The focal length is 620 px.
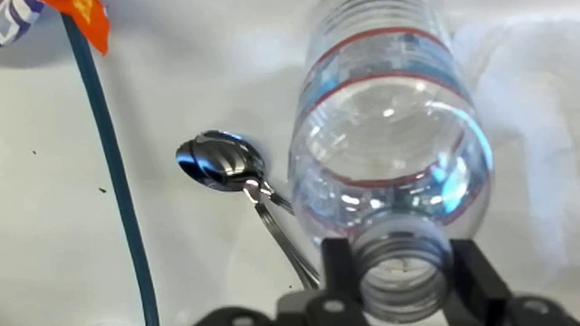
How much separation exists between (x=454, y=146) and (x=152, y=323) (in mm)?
257

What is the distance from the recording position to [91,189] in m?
0.384

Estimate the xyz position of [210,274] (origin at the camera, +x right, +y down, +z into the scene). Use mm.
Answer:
(-55, 77, 419)

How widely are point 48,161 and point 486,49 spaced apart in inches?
10.17

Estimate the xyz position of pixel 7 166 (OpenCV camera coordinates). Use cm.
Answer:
(-17.3, 0.2, 37.8)

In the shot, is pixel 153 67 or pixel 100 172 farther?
pixel 100 172

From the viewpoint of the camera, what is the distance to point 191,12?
0.321 metres

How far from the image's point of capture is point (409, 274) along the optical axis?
0.153 metres

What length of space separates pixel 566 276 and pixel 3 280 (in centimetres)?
38.7

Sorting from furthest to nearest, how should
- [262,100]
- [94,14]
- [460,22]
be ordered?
[262,100], [460,22], [94,14]

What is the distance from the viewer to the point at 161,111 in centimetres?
35.2

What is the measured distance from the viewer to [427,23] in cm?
23.5

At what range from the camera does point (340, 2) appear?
0.274 m

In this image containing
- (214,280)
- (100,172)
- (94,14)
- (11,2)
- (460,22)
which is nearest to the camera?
(94,14)

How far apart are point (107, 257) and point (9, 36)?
0.178 metres

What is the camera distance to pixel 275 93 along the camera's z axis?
34.1 centimetres

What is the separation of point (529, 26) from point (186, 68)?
0.176 metres

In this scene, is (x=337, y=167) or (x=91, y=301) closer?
(x=337, y=167)

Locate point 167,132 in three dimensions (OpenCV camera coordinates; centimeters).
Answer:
(-7.1, -1.7, 35.9)

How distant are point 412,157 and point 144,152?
0.227 m

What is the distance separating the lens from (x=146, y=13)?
12.71 inches

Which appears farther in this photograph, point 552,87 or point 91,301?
point 91,301

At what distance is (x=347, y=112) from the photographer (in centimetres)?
18.0
